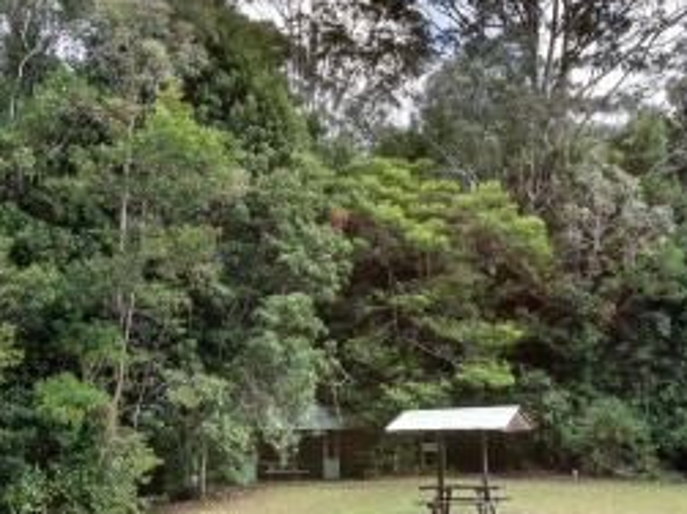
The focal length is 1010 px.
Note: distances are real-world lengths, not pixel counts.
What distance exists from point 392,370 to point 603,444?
599 cm

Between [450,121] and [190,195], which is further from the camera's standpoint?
[450,121]

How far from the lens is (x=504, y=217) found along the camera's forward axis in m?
26.2

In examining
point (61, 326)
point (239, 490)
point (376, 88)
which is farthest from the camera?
point (376, 88)

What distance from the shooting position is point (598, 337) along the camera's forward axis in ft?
92.2

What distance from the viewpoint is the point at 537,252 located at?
26973mm

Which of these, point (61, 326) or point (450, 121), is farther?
point (450, 121)

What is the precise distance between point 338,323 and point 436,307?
9.30ft

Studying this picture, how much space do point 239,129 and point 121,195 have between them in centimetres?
473

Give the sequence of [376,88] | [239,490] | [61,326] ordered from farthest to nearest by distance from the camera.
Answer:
[376,88] → [239,490] → [61,326]

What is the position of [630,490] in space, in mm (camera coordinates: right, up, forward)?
(6601, -5375, 22808)

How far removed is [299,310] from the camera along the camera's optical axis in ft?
73.3

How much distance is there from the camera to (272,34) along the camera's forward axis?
30124 millimetres

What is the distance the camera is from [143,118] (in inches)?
862

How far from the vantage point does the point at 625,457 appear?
2672 centimetres

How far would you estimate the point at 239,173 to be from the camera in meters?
21.2

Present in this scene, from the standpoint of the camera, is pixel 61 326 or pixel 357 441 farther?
pixel 357 441

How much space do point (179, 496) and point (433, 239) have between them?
8.88 m

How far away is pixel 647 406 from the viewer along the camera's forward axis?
2767 centimetres

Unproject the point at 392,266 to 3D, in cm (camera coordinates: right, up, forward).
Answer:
(138, -29, 2778)

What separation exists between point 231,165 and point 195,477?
24.3 ft

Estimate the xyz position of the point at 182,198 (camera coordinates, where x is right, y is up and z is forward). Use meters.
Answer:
(-3.23, 1.16, 20.61)

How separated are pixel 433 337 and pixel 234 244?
22.4 feet
